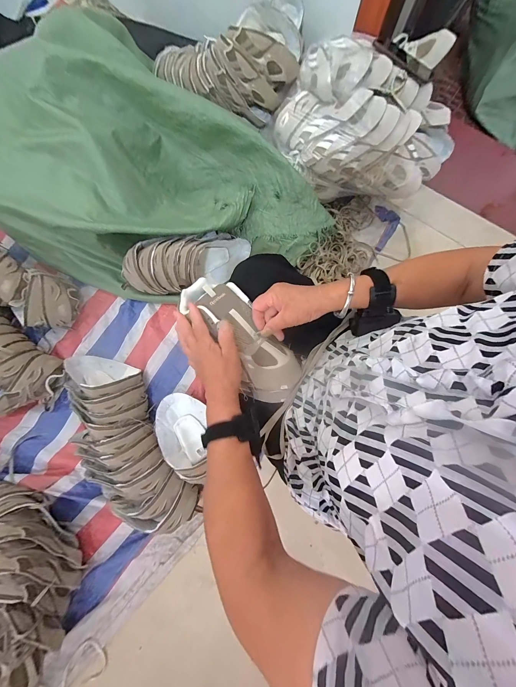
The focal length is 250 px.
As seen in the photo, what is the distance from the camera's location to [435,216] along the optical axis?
919mm

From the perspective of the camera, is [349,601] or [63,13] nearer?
[349,601]

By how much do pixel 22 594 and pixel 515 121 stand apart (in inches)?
86.76

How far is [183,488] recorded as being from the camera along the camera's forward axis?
679 mm

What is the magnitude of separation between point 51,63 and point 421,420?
1019 mm

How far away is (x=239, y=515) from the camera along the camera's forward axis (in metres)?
0.26

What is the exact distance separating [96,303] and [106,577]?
82.4 centimetres

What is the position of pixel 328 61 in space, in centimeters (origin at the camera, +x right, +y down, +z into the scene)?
(18.0, -71.8, 63.4)

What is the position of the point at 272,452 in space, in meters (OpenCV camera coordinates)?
(0.024, 0.185, 0.423)

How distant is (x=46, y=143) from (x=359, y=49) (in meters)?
0.81

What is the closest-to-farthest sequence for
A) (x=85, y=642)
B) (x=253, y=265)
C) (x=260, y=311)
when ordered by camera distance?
(x=260, y=311), (x=253, y=265), (x=85, y=642)

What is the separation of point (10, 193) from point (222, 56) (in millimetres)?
657

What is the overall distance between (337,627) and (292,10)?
50.06 inches

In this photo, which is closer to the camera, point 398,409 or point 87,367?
point 398,409

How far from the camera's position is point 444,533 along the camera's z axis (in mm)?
145

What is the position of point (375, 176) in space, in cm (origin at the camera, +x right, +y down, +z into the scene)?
(34.8, -49.2, 73.6)

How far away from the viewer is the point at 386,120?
0.62m

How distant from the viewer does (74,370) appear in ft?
2.46

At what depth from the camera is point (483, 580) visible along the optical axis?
12.3cm

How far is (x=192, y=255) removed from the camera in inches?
28.34

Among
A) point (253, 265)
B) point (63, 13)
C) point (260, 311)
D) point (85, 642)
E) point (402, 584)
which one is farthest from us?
point (85, 642)

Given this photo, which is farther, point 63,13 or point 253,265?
point 63,13

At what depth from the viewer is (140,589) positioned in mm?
708
